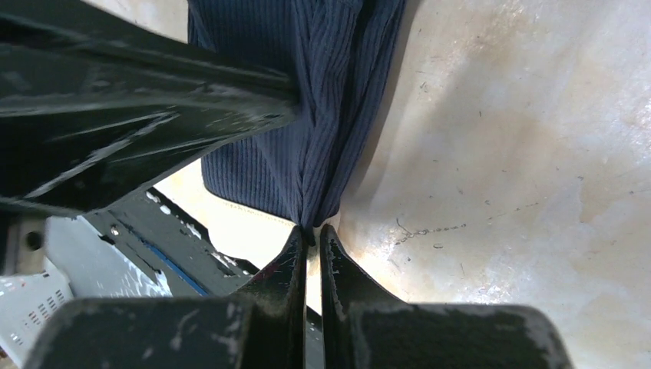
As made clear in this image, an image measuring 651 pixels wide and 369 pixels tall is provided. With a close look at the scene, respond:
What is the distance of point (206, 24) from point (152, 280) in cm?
28.0

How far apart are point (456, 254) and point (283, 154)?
7.8 centimetres

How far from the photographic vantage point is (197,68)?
0.087 meters

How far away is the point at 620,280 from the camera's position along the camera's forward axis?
10.1 cm

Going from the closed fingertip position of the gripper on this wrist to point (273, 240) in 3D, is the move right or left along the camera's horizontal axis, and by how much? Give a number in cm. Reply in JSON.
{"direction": "left", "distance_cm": 2.6}

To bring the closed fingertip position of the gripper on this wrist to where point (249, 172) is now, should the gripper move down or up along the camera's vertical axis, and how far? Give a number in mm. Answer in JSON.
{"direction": "up", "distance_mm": 27}

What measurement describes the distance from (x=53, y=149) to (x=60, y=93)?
0.033m

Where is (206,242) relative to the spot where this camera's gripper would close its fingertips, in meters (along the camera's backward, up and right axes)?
(-0.088, -0.019, -0.081)

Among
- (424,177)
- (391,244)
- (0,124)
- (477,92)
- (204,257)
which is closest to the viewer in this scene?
(0,124)

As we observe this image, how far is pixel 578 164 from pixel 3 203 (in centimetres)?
16.0

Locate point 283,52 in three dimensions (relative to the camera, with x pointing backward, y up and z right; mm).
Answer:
(-116, 47, -15)

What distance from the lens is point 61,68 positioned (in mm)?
69

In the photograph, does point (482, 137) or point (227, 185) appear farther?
point (227, 185)

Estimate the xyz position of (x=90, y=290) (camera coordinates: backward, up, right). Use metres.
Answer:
(-0.492, -0.156, -0.352)

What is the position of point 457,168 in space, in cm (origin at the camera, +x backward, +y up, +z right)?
(-11.4, 0.6, 4.5)

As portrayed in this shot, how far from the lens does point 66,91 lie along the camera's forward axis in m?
0.069

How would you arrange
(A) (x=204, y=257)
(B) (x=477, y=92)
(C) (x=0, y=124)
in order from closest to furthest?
1. (C) (x=0, y=124)
2. (B) (x=477, y=92)
3. (A) (x=204, y=257)

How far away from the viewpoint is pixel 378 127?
12.4cm

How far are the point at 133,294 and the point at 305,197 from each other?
35.4 centimetres

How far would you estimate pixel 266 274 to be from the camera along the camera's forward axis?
3.54 inches

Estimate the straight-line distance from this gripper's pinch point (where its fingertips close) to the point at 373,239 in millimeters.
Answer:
26

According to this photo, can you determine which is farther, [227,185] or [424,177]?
[227,185]

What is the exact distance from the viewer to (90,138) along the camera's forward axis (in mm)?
91

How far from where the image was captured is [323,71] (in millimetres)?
105

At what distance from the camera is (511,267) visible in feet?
0.388

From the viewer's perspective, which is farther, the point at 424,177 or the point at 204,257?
the point at 204,257

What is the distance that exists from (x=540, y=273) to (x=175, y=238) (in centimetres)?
24.4
